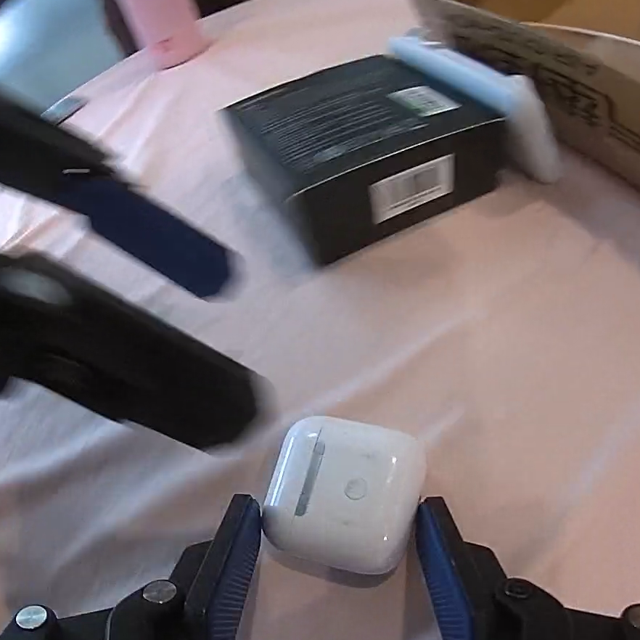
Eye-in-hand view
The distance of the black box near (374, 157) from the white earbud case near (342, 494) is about 0.121 metres.
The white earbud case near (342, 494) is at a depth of 0.114 metres.
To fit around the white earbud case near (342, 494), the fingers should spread 0.041 metres.
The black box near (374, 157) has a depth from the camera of 0.152 metres.
